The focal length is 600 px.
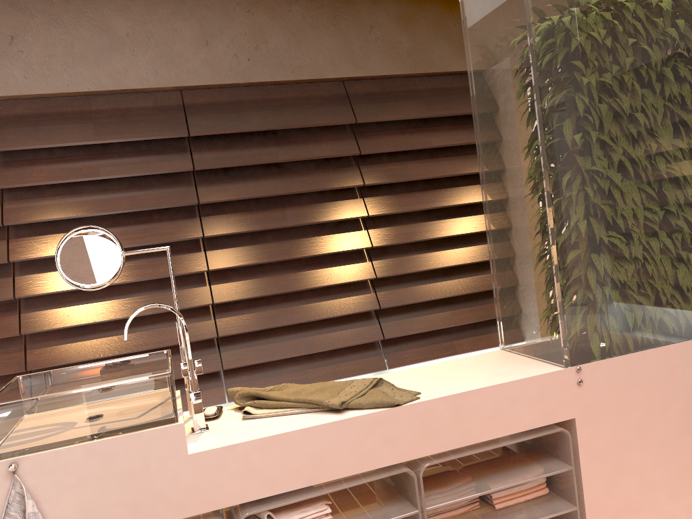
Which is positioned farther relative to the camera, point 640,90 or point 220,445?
point 640,90

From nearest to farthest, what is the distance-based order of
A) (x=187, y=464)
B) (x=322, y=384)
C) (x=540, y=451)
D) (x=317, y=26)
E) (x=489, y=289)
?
(x=187, y=464) → (x=322, y=384) → (x=540, y=451) → (x=317, y=26) → (x=489, y=289)

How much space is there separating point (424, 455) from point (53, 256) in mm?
2369

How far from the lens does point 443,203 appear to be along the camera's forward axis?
12.4 feet

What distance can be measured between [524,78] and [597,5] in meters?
0.31

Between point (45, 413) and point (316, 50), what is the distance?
280 cm

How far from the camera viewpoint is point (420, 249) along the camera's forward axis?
3.81 metres

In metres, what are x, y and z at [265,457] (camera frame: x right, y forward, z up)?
(-0.20, 1.49, -0.49)

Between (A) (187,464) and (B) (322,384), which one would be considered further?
(B) (322,384)

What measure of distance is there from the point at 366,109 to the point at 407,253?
3.03ft

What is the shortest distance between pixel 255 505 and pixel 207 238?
2148 millimetres

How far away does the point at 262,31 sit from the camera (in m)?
3.50

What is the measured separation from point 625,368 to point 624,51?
0.95 meters

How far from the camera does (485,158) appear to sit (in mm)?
1991

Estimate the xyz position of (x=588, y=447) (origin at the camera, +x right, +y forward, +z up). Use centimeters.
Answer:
(72, 177, -56)

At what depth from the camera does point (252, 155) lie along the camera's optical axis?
344 cm

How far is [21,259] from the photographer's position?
3077mm

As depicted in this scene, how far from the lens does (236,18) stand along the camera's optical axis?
3.45 m

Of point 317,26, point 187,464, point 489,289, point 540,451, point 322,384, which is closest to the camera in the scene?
point 187,464

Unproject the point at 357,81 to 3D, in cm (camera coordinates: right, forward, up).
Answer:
(7, 375, 112)

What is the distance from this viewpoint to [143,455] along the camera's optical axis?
4.62ft

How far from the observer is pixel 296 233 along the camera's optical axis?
3576mm

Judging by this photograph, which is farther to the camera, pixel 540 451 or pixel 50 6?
pixel 50 6
